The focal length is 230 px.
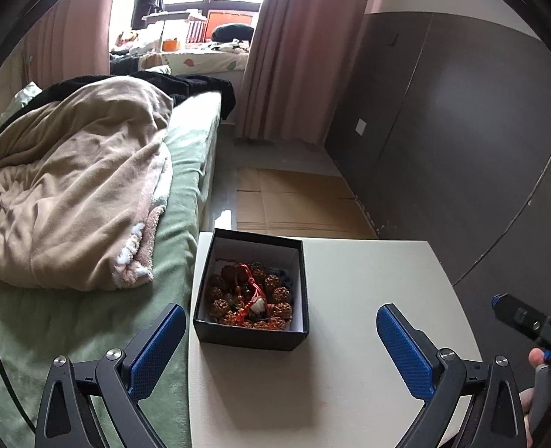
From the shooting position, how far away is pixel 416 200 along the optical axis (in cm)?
81.9

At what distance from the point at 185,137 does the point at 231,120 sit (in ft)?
3.415

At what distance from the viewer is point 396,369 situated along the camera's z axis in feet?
0.698

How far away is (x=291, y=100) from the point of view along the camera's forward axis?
4.495 ft

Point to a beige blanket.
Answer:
(67,196)

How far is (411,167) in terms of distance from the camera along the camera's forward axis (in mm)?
844

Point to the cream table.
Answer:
[352,352]

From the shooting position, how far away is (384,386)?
19.6 centimetres

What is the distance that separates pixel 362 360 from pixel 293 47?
5.104 ft

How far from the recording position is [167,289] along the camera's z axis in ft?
0.829

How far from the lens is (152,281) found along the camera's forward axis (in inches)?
9.82

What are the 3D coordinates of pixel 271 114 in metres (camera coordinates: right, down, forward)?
(-0.031, -0.745, 1.415)

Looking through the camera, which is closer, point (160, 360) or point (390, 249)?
point (160, 360)

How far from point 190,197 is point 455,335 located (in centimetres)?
52.3

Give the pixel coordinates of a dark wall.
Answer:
(463, 130)

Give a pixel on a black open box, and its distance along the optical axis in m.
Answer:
(252, 332), 0.180 m

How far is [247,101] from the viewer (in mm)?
1321

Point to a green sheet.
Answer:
(93, 333)

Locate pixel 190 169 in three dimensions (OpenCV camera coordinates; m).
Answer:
(-0.182, -0.118, 0.458)

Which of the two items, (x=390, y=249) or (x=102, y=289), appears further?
(x=390, y=249)

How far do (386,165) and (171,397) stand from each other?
3.845ft

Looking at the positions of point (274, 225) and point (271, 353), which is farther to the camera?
point (274, 225)
